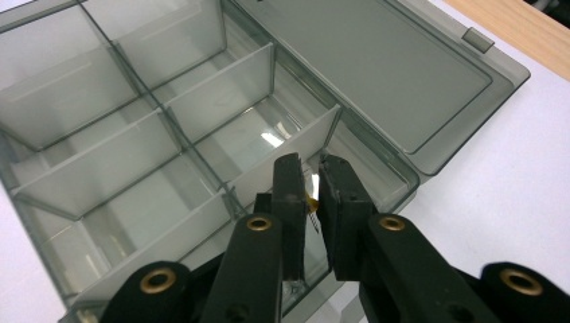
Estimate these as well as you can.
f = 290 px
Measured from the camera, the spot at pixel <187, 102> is 13.6 cm away.
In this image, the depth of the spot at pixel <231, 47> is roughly 19.5 cm.
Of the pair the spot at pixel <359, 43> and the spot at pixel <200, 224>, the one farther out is the spot at pixel <359, 43>.
